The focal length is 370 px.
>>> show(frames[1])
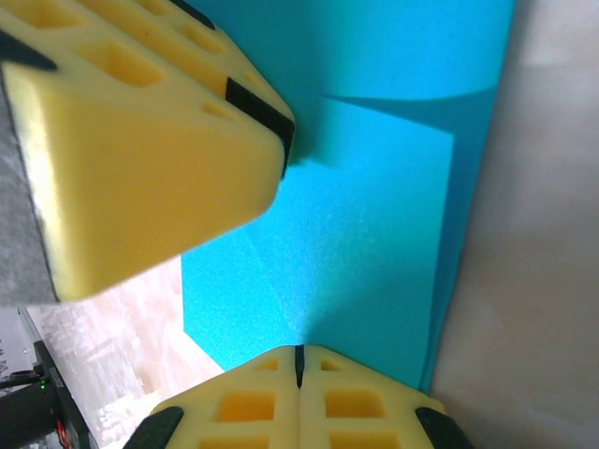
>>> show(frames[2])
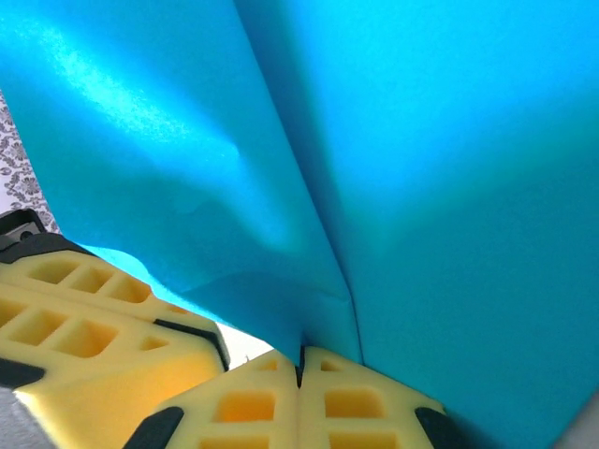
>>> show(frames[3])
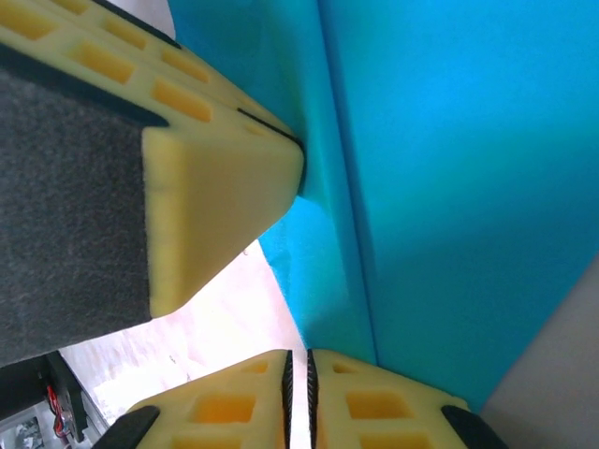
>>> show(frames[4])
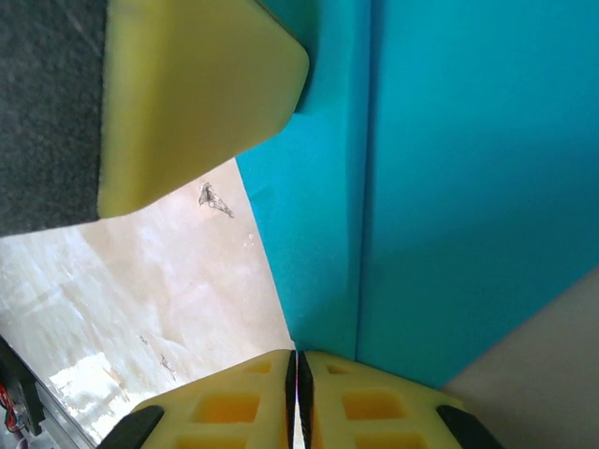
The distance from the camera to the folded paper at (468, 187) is 2 inches.
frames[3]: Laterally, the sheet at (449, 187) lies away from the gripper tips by 1 inch to the right.
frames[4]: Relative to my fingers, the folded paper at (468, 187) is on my right.
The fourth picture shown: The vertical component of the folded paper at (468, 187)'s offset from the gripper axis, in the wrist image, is 2 inches up.
